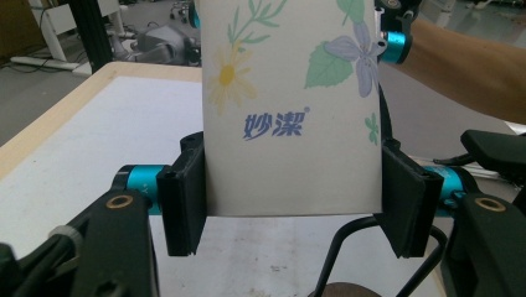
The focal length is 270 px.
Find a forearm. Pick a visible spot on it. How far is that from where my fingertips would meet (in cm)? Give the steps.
Where the fingertips would meet: pixel (287, 163), depth ≈ 11.2 cm
Forearm: pixel (472, 68), depth ≈ 26.3 cm
Ahead = object depth - fingertip depth = 26.3 - 11.2 = 15.1 cm
Right of the fingertips ≈ 19.7 cm
Down from the fingertips ≈ -8.4 cm
Straight-line distance = √(ahead² + right² + down²) = √(15.1² + 19.7² + (-8.4)²) = 26.2 cm
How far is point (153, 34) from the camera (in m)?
1.901
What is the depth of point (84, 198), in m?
0.317
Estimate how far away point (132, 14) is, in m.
3.106
